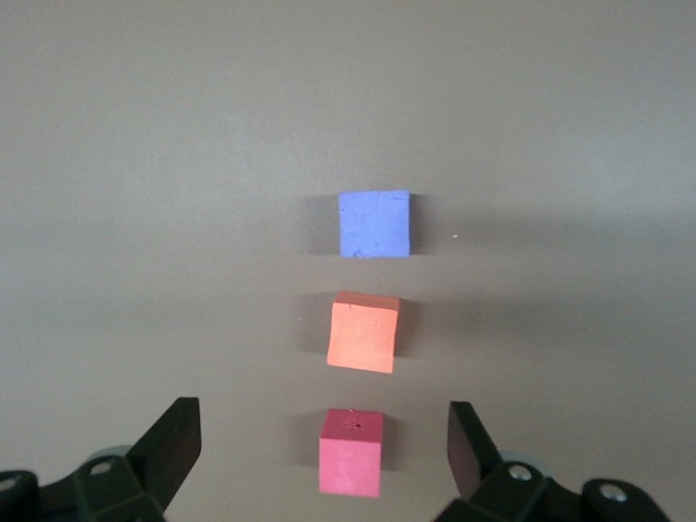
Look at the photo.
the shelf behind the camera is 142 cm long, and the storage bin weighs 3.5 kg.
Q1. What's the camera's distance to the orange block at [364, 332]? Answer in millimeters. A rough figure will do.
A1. around 388 millimeters

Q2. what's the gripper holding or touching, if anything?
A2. it isn't holding or touching any of the cubes.

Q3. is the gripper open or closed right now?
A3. the gripper is open, with a wide gap between its two black fingers.

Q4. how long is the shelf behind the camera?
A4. the shelf is 142 cm long.

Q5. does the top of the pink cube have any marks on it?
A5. yes, there are a few small dark specks or marks on its top face.

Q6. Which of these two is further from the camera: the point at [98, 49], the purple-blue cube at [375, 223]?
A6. the point at [98, 49]

